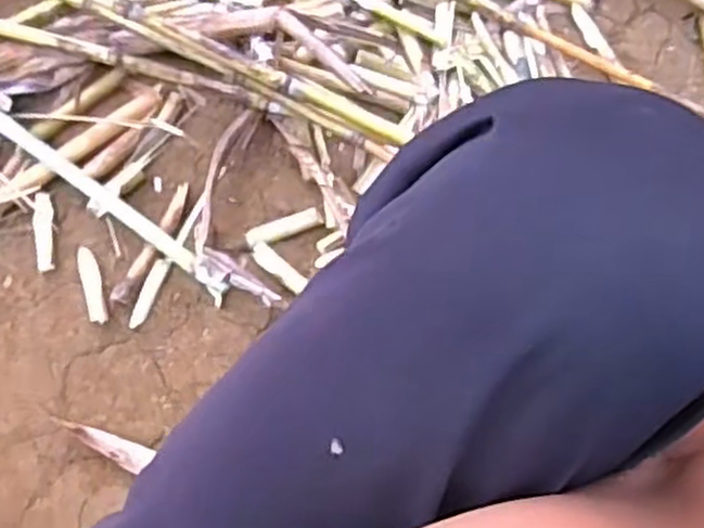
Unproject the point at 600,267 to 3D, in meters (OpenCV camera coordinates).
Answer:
(0.061, 0.001, 0.186)

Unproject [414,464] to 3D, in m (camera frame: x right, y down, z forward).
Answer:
(0.018, 0.054, 0.212)

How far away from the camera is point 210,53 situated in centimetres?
66.4

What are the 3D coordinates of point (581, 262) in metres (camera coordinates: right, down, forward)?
(0.057, 0.000, 0.187)

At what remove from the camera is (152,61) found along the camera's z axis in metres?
0.695

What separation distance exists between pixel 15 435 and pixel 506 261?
601mm

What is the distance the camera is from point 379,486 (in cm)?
22.0

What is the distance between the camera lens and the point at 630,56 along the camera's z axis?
28.16 inches

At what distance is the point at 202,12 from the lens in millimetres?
723

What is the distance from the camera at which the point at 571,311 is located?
18.8 centimetres

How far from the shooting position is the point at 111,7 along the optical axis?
66.3 centimetres

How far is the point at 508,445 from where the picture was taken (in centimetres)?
20.1

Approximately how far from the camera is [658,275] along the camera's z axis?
7.37 inches
